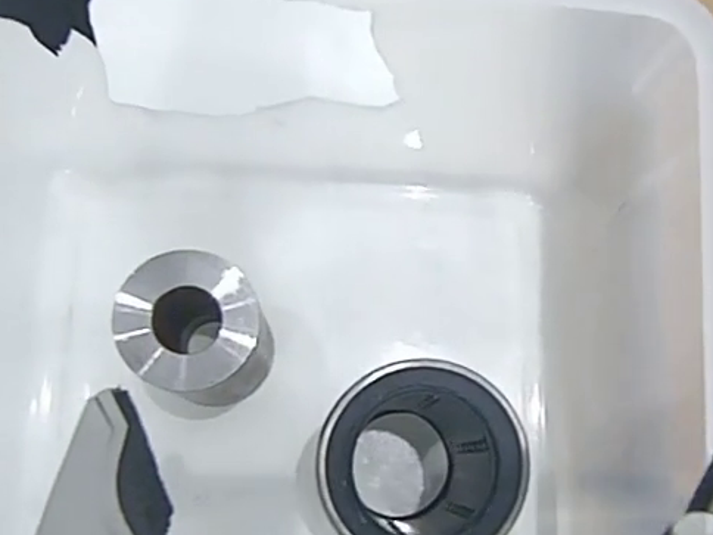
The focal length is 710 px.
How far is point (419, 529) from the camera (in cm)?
17.7
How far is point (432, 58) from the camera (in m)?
0.181
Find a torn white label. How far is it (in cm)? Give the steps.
Location: (189, 47)
Endpoints: (95, 40), (386, 66)
Size in the image = sqrt((386 - 95)^2 + (66 - 40)^2) = 292 px
Actual size ≈ 7.2 cm
Distance from the camera = focal length * actual size / size in the image = 710 * 7.2 / 292 = 17.5 cm
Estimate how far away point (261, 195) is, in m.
0.243
